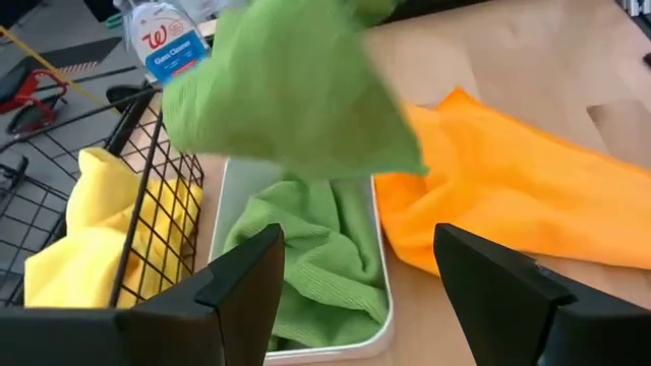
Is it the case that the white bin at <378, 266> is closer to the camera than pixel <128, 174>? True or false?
True
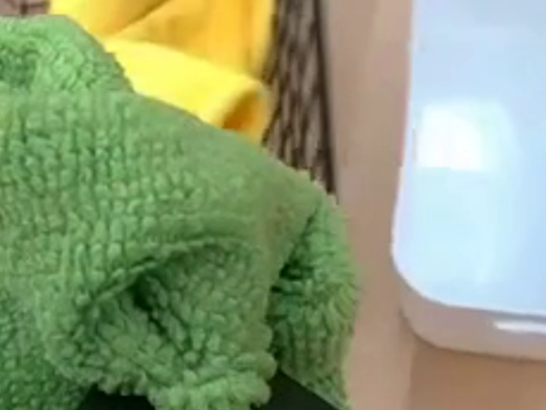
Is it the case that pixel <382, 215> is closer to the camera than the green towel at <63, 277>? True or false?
False
